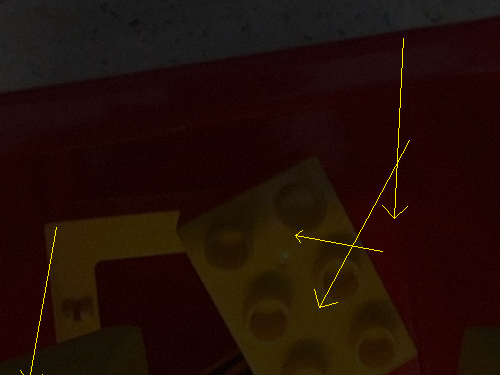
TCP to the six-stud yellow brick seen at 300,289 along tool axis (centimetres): 2.5
